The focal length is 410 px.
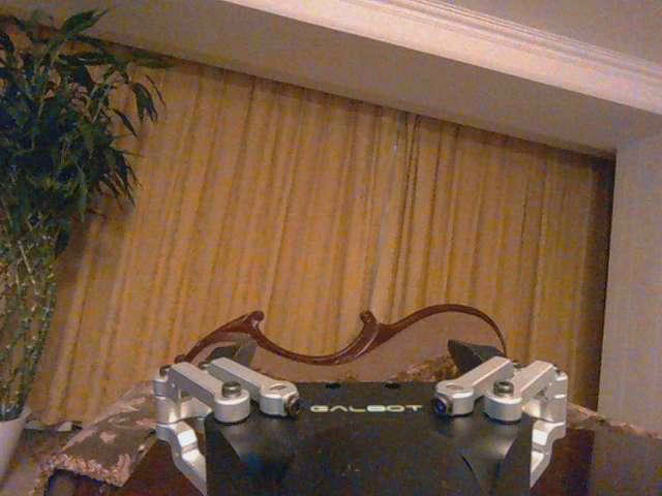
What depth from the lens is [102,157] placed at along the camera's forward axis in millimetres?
1822

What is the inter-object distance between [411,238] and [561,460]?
206.9 centimetres

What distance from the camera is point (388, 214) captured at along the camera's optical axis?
2.714m

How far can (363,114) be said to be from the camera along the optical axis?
2744 mm

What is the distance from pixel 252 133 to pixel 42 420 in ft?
6.809

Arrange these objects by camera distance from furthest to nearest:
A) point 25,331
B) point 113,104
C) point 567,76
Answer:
point 113,104
point 567,76
point 25,331

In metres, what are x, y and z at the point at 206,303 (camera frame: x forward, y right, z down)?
(2.484, -0.773, 0.312)

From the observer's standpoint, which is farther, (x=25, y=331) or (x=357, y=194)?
(x=357, y=194)

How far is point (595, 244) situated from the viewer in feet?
9.817

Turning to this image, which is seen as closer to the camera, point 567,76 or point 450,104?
point 567,76

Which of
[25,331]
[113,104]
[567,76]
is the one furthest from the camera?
[113,104]

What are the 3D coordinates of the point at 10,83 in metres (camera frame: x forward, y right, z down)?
(1.659, -1.322, -0.695)

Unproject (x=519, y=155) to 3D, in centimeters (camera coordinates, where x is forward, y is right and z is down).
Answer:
(295.7, 136.4, -70.8)

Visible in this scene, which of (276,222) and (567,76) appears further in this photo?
(276,222)

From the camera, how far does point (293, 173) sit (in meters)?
2.627

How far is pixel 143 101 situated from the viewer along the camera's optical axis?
208.8 cm

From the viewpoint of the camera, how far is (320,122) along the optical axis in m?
2.687

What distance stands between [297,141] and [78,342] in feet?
5.861

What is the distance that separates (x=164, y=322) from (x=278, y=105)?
1.543 metres

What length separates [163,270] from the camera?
2.450 meters

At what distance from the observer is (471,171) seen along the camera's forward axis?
2.874 meters

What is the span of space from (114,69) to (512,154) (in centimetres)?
255.9

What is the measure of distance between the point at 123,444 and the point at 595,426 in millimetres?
1402
